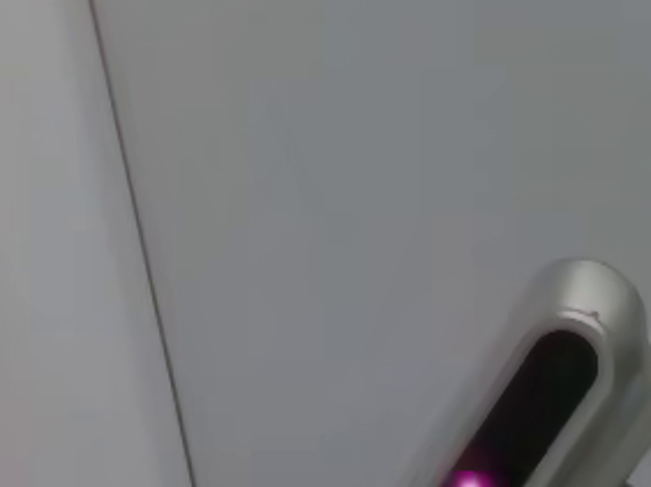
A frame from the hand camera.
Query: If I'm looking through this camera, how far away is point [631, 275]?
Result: It's about 783 millimetres away.
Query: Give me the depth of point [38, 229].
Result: Its depth is about 765 millimetres.
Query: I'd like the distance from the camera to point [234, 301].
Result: Looks like 848 millimetres.
